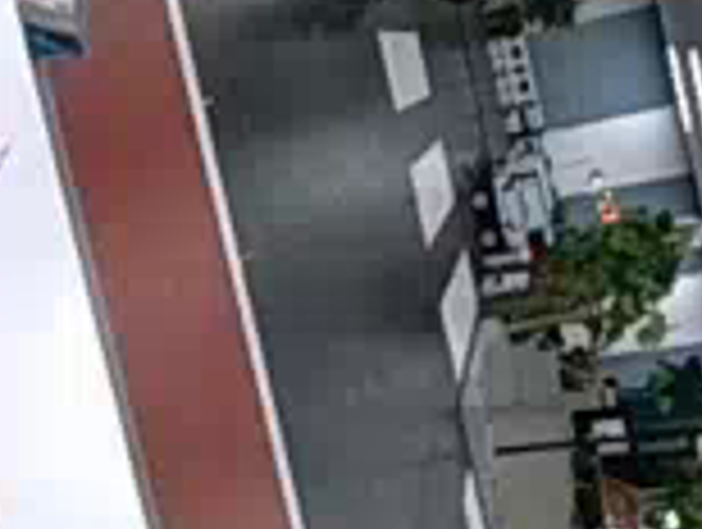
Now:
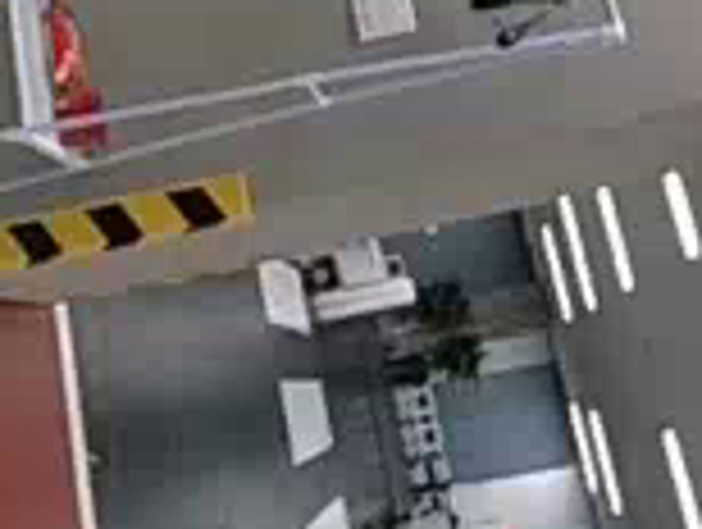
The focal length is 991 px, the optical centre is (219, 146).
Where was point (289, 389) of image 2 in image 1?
[386, 40]
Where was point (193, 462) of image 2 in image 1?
[301, 107]
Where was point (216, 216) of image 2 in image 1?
out of view
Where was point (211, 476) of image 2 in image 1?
[319, 120]
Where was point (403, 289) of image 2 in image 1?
out of view
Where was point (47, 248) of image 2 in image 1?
out of view
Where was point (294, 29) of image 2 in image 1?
out of view
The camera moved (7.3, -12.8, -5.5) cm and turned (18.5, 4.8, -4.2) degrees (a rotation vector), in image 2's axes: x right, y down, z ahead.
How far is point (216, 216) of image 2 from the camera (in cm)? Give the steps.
Match in image 1: out of view, so can't triangulate
Estimated depth: about 212.9 cm
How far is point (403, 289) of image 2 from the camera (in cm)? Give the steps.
Match in image 1: out of view, so can't triangulate
Estimated depth: about 891.5 cm
